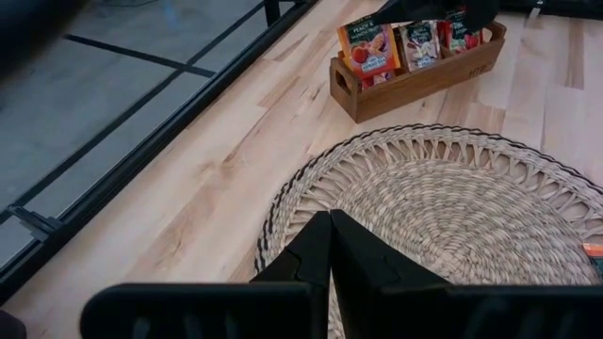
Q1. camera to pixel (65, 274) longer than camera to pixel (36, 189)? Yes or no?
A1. No.

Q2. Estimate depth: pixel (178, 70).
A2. About 83.2 inches.

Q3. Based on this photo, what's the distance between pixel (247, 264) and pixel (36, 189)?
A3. About 71.1 inches.

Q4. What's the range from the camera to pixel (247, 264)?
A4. About 12.1 inches.

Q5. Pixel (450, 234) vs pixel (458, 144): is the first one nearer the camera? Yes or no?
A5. Yes.

